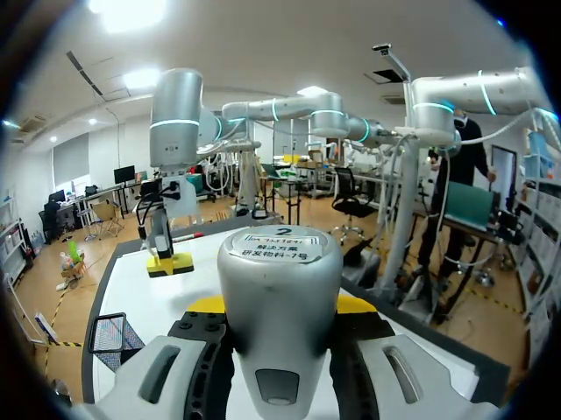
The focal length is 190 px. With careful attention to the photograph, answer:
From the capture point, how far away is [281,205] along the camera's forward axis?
370.4cm

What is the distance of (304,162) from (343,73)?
240.3 centimetres

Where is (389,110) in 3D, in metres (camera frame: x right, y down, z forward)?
(2.830, -2.880, 3.842)

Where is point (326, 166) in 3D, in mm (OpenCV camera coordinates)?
(1015, -1231, 4376)

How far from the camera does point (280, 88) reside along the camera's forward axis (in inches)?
136.57

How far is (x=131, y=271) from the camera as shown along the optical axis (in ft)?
1.35

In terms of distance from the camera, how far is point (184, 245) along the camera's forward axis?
0.60 meters

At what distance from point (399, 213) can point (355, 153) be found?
10.303 feet

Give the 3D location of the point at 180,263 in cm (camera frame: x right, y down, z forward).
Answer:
(-21.8, 9.8, 33.3)

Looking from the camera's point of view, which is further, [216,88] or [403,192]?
[216,88]

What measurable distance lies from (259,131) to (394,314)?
5.22 meters

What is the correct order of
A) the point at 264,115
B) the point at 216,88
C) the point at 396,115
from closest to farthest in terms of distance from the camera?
the point at 264,115 < the point at 216,88 < the point at 396,115

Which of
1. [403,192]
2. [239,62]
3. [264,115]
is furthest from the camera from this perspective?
[239,62]

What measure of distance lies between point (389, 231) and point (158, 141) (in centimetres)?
284.5

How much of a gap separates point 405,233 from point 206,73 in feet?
11.81

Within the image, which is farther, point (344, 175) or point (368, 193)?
point (368, 193)

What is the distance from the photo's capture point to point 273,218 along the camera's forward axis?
2.26m

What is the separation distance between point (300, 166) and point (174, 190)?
4.38 metres

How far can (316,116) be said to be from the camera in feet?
2.00

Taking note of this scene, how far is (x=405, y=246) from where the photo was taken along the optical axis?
911mm

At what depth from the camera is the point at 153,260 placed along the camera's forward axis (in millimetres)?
320

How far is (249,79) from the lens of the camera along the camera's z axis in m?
2.83
